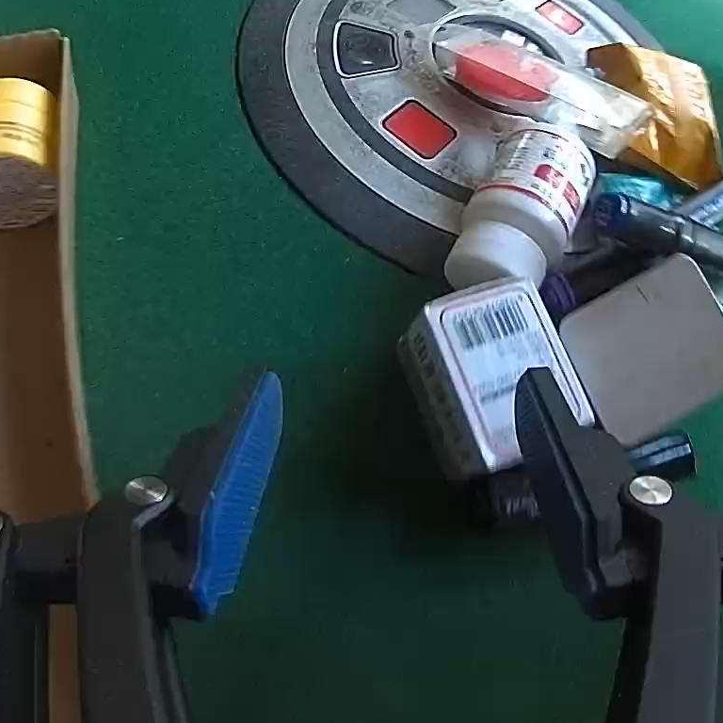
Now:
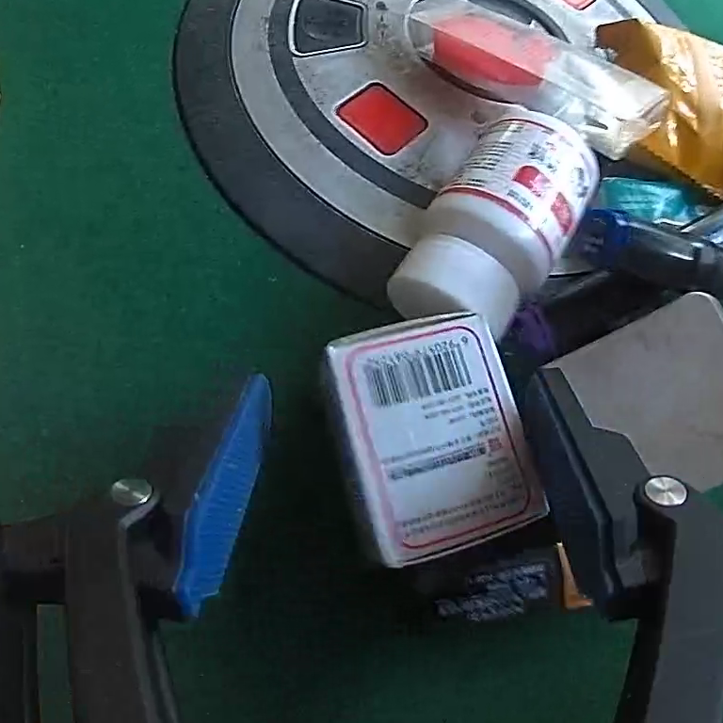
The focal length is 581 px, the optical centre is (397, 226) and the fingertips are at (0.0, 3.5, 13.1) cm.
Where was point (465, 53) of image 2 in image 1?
[483, 74]
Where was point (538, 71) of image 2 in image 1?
[543, 88]
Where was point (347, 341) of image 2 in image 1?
[436, 302]
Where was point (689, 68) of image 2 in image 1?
[666, 83]
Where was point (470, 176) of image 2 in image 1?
[500, 175]
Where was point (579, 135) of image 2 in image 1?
[580, 139]
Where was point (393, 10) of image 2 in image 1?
[419, 38]
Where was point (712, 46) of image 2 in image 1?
[684, 64]
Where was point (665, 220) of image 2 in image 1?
[652, 204]
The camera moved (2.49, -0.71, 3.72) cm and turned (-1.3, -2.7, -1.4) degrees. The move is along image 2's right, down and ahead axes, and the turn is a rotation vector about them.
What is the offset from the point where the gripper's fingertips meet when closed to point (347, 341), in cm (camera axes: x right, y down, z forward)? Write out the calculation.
In image 1: (436, 302)
Lens distortion: small
Corrected for the turn = (436, 302) rotated by (1.3, 2.7, 1.4) degrees = (462, 290)
Shift in x = 462 − 347 = 115 px
Pixels from centre = 462 − 397 = 65 px
Depth = (focal length × move right − pixels from centre × move ahead) / shift = (581 × 2.49 − 65 × 3.72) / 115 = (1446.69 − 241.8) / 115 = 1204.89 / 115 = 10.5 cm
Right of the camera = (x − centre x) × depth / focal length = (347 − 397) × 10.5 / 581 = -0.9 cm
Down from the camera = (y − centre y) × depth / focal length = (341 − 226) × 10.5 / 581 = 2.1 cm
Offset = (right, down, depth) − fingertips = (-0.9, 2.1, 10.5) − (0.0, 3.5, 13.1) = (-0.9, -1.4, -2.6) cm
Between the fingers? no
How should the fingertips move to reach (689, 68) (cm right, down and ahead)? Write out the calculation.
In image 1: (666, 83)
Lens distortion: noticeable, but triangulation still works here
Corrected for the turn = (666, 83) rotated by (1.3, 2.7, 1.4) degrees = (705, 73)
Shift in x = 705 − 689 = 16 px
Pixels from centre = 705 − 397 = 308 px
Depth = (focal length × move right − pixels from centre × move ahead) / shift = (581 × 2.49 − 308 × 3.72) / 16 = (1446.69 − 1145.76) / 16 = 300.93 / 16 = 18.8 cm
Right of the camera ≈ 10.7 cm
Down from the camera ≈ -5.8 cm
Offset = (right, down, depth) − fingertips = (10.7, -5.8, 18.8) − (0.0, 3.5, 13.1) = (10.7, -9.3, 5.7) cm
Between the fingers? no
